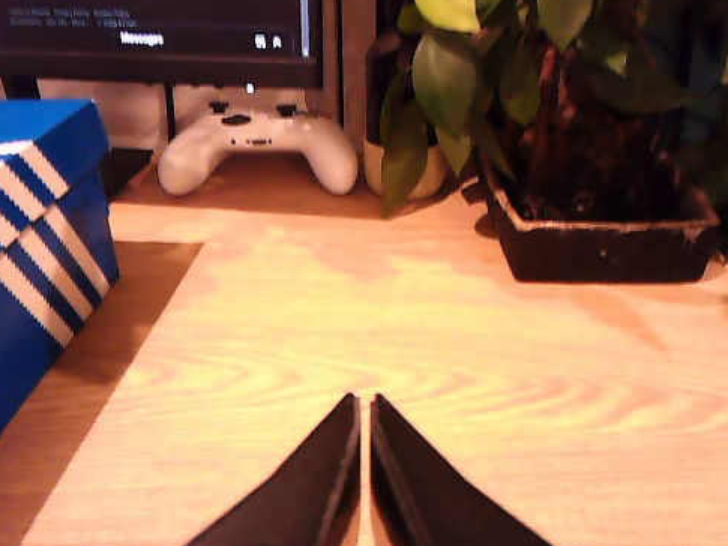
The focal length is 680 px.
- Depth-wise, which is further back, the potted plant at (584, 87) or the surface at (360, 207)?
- The surface at (360, 207), it's more distant.
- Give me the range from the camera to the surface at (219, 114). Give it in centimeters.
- Somewhere near 56.3 centimeters.
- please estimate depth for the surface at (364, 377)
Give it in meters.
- Close to 0.353 meters.
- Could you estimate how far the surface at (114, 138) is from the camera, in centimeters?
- Close to 61.2 centimeters.
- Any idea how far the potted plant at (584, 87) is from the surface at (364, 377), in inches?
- That's roughly 9.0 inches.
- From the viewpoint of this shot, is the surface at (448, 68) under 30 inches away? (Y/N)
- Y
